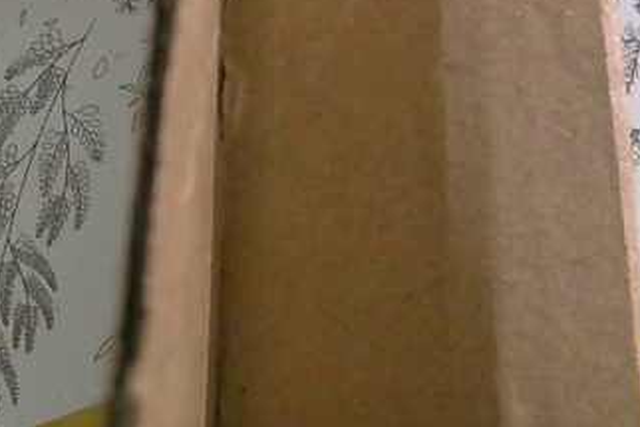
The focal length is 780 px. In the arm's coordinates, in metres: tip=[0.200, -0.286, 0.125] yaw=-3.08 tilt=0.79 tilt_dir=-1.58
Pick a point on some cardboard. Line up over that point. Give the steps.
Cardboard: pixel (430, 400)
Where the gripper would land: (423, 397)
Offset right in the image ≈ -0.002 m
Offset up in the image ≈ 0.000 m
Image right, in the arm's axes = (cos(yaw), sin(yaw)) = (cos(-3.08), sin(-3.08)) = (-0.998, -0.062)
Image up, in the arm's axes = (-sin(yaw), cos(yaw)) = (0.062, -0.998)
Move = offset right × image right + offset up × image up = -0.002 × (-0.998, -0.062) + 0.000 × (0.062, -0.998) = (0.002, 0.000) m
New position = tip + move = (0.200, -0.286) + (0.002, 0.000) = (0.202, -0.286) m
Length of the move = √(0.002² + 0.000²) = 0.002 m
Lined up to begin with (within 0.02 m)? 0.002 < 0.02, so yes
